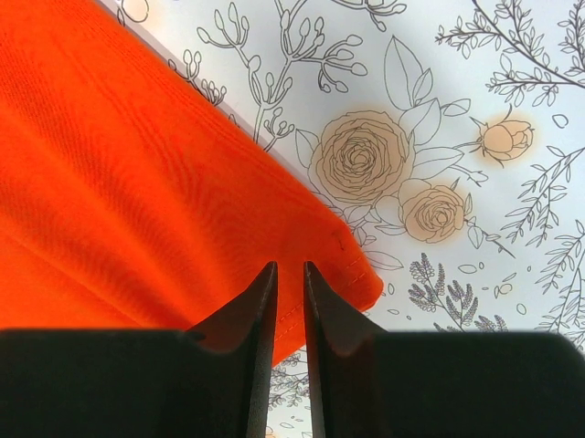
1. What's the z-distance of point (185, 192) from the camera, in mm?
148
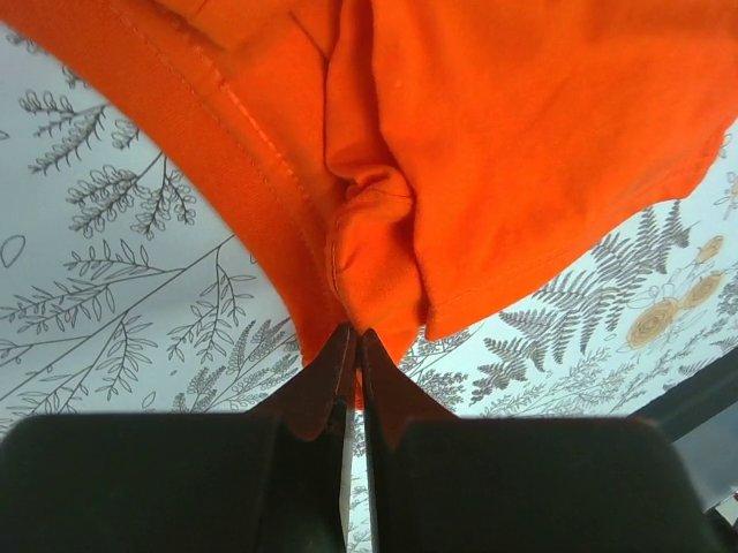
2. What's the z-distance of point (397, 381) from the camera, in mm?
95
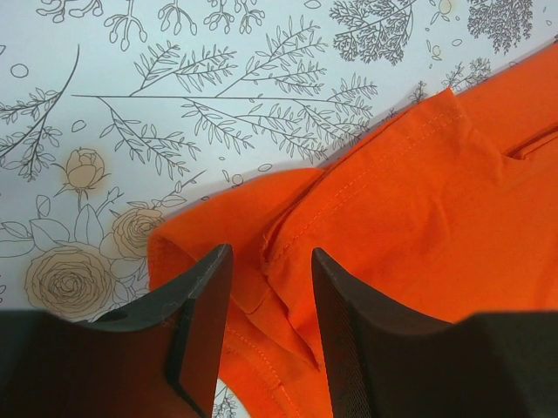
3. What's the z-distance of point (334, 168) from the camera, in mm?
183
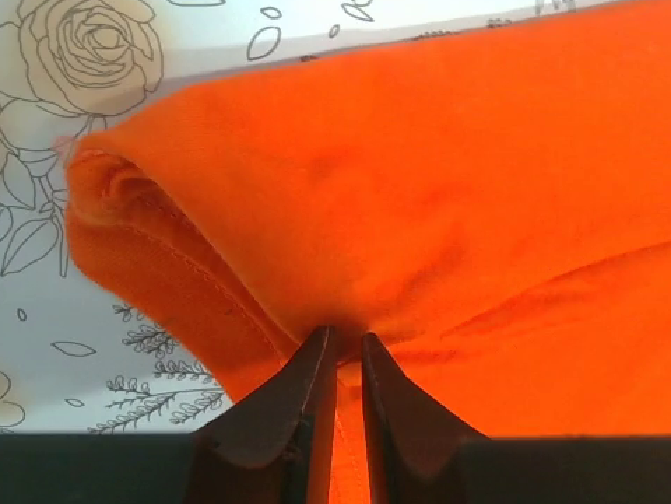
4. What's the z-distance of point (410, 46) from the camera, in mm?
125
